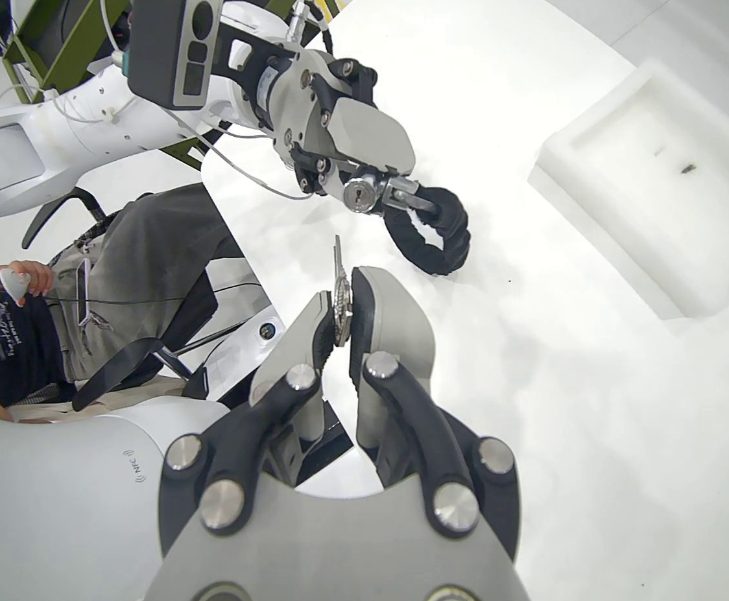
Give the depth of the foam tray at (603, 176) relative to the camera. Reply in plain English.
Maybe 34.2cm.
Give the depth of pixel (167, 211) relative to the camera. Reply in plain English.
Maybe 62.1cm.
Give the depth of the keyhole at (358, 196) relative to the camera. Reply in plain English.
Maybe 17.0cm.
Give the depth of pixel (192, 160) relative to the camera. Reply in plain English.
Maybe 90.7cm.
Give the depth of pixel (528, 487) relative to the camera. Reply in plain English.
Maybe 37.9cm.
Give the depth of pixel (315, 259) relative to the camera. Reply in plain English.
Maybe 49.3cm.
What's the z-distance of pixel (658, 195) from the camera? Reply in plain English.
Close to 34.1cm.
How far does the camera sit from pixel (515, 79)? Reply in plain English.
It's about 40.9cm away.
